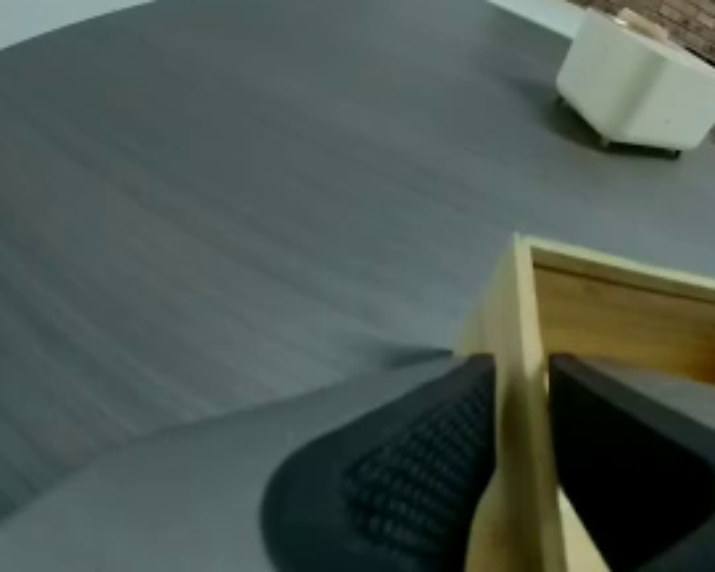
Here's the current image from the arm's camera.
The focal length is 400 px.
(1) Is the surface at column 523, row 48 farther from the camera than the surface at column 215, row 362, or is it the other way around?
Solution: The surface at column 523, row 48 is the farther one.
(2) Determine whether the surface at column 418, row 238 is positioned farther from the camera than the surface at column 212, row 267. Return a boolean.
Solution: true
(3) How far away does the surface at column 676, row 162 sit from the point where this was shot? (in centimeters)
Solution: Roughly 37.5 cm.
(4) which one is more distant the surface at column 431, row 220 or the surface at column 536, row 170
Solution: I'd go with the surface at column 536, row 170.
(5) The surface at column 215, row 362 to the surface at column 676, row 162, how far? (in centimeters)
Solution: Looks like 52.3 cm.
